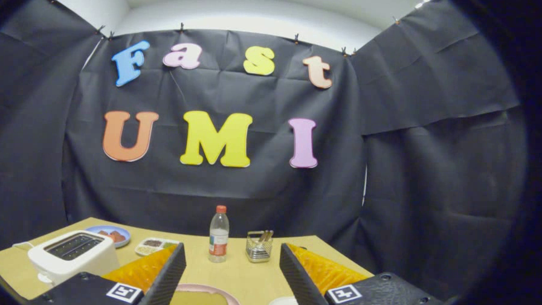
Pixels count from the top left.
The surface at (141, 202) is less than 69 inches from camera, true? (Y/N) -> Y
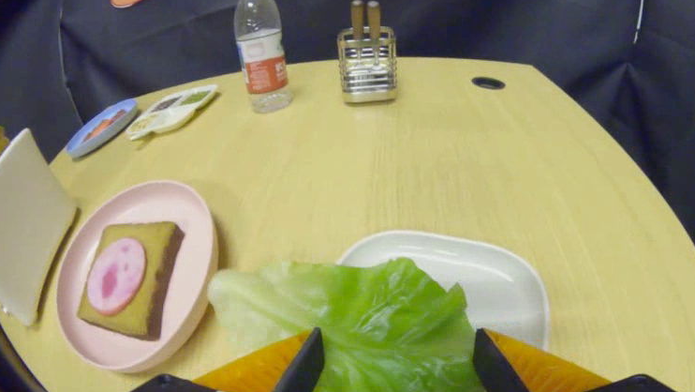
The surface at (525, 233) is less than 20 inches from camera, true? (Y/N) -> Y
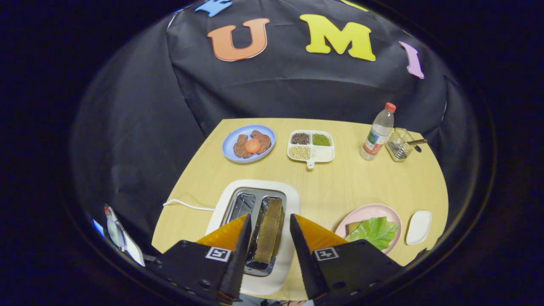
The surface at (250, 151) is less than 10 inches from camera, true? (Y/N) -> N
